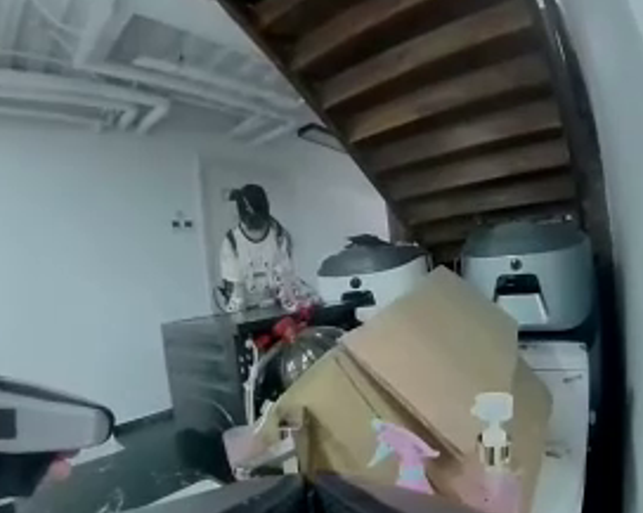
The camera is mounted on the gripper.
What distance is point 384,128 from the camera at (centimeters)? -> 208.9 centimeters, roughly.
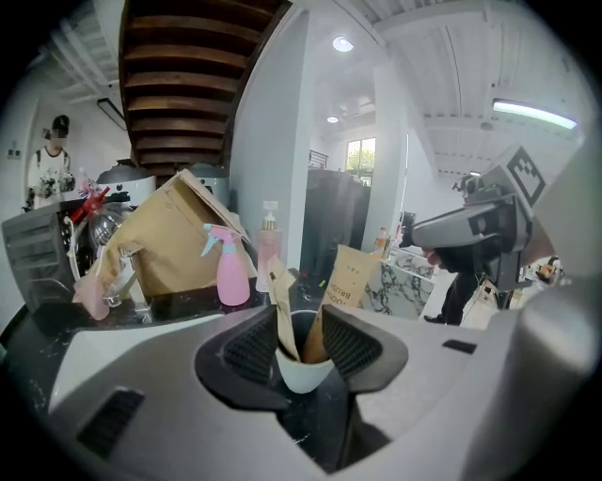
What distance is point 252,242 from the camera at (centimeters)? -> 134.4 centimeters, roughly.
